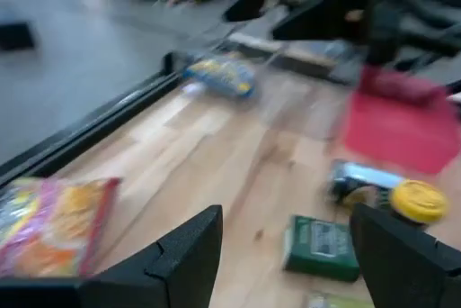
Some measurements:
When the gripper slides sideways to push the yellow-lidded jar, which side of the gripper leads, right or left, from the camera's view?
right

If the photo were rotated a quarter turn clockwise, would the yellow-lidded jar end up nearer the bottom or top?
bottom

